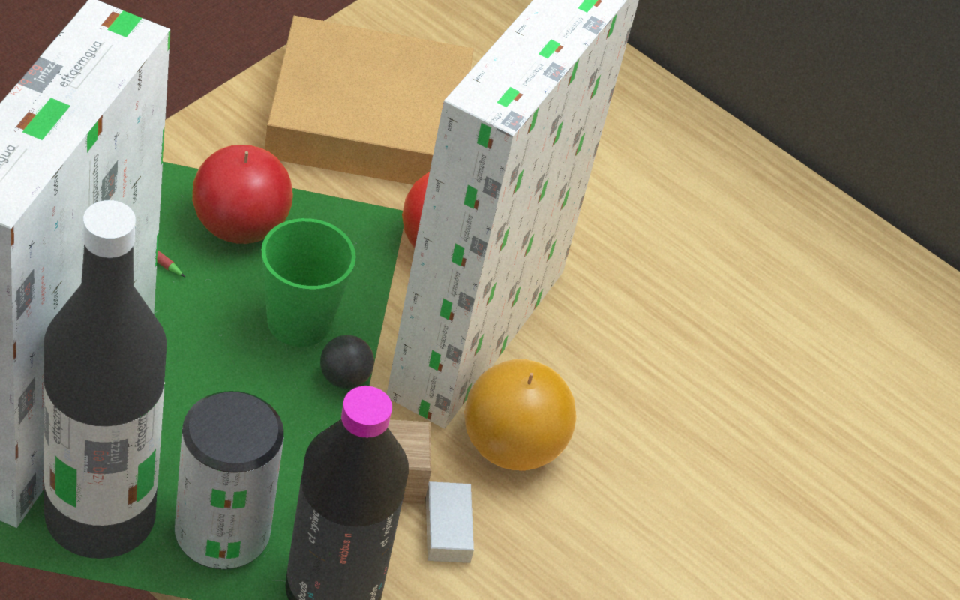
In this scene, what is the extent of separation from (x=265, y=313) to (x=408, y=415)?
0.140m

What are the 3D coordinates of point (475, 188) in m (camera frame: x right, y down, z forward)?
(-0.003, -0.072, 1.367)

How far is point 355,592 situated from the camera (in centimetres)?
139.3

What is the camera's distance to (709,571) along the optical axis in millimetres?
1502

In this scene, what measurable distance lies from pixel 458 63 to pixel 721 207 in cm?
24.9

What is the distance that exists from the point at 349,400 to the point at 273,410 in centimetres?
10.9

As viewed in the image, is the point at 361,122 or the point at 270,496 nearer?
the point at 270,496

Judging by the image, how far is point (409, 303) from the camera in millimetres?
1476

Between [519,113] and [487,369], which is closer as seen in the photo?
[519,113]

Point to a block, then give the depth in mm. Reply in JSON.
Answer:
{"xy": [449, 522], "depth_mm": 1475}

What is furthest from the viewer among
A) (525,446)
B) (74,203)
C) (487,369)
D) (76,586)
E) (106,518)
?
(76,586)

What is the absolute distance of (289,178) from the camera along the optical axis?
1.619 meters

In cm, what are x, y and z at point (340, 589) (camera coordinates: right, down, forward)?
(-9.2, 19.1, 138.7)

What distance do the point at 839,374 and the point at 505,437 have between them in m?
0.310

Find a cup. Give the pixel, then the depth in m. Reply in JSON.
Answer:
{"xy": [306, 265], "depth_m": 1.583}

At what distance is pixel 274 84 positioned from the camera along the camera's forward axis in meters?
1.758

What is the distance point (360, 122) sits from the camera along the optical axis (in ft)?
5.538

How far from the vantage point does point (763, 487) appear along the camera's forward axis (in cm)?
156.0

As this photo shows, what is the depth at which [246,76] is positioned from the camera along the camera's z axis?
1.758m
